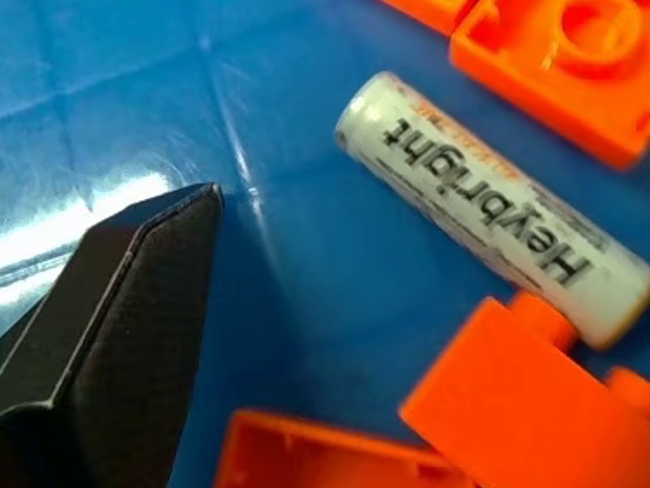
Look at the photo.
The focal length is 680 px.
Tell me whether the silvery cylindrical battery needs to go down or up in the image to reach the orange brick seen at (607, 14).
Up

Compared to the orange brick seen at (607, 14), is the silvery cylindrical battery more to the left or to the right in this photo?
Left

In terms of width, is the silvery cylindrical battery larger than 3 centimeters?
No

